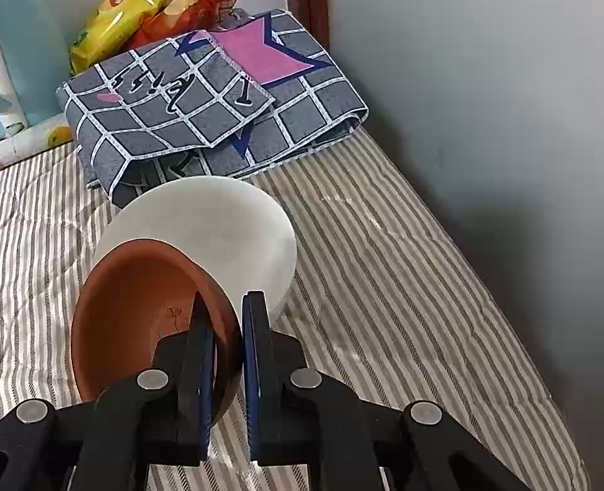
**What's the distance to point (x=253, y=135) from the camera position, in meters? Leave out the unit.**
0.343

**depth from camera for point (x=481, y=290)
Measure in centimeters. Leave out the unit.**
27.3

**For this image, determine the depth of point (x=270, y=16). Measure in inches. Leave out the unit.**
15.2

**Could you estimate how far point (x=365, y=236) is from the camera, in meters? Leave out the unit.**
0.300

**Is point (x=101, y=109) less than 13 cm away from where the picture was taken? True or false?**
False

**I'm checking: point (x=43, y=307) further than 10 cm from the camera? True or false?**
True

